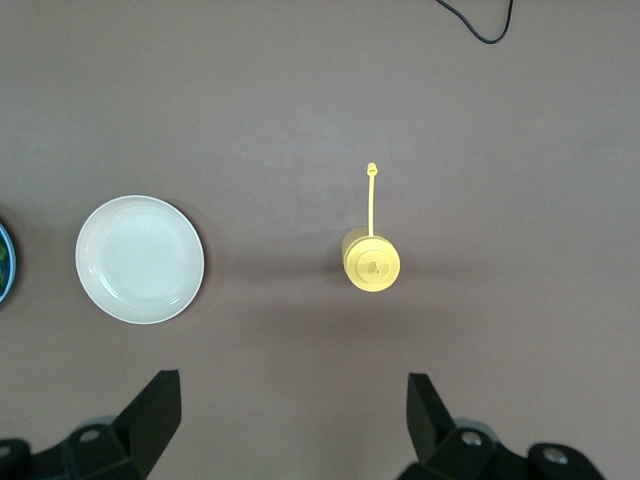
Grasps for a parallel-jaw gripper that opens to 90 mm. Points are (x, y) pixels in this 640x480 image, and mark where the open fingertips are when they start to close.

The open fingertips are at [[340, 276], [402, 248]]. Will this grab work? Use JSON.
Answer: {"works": true}

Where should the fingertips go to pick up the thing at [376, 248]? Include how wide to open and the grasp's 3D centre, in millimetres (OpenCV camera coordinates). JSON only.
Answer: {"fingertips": [[337, 273], [395, 236]], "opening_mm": 82, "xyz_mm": [52, 16, 458]}

